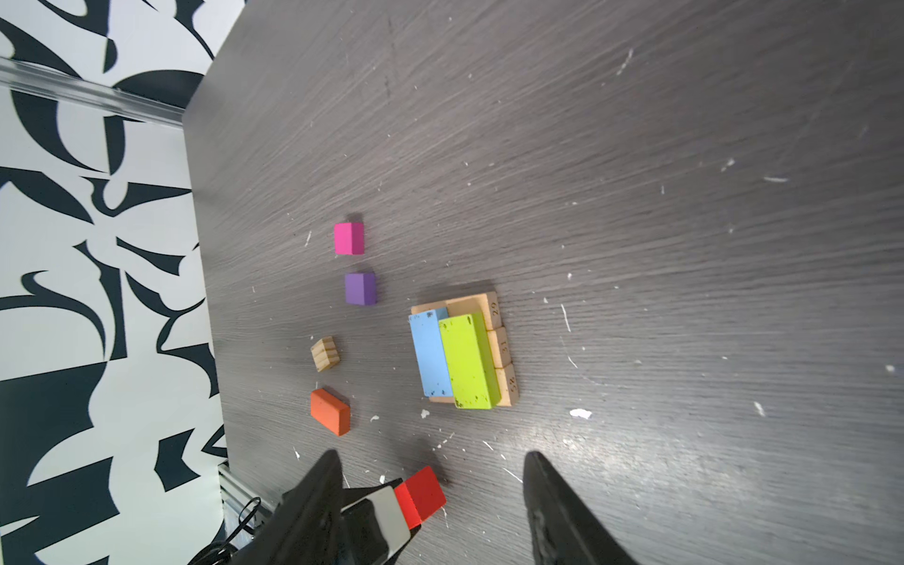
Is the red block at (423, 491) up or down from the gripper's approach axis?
down
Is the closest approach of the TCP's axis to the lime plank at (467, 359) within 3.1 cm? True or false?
False.
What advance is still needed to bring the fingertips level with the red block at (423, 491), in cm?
9.6
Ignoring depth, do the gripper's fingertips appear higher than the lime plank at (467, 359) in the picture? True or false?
False.
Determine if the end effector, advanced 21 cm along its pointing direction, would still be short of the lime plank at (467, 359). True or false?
False.
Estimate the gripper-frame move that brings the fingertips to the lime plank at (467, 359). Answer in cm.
right by 2.5, down by 5.3 and forward by 11.0
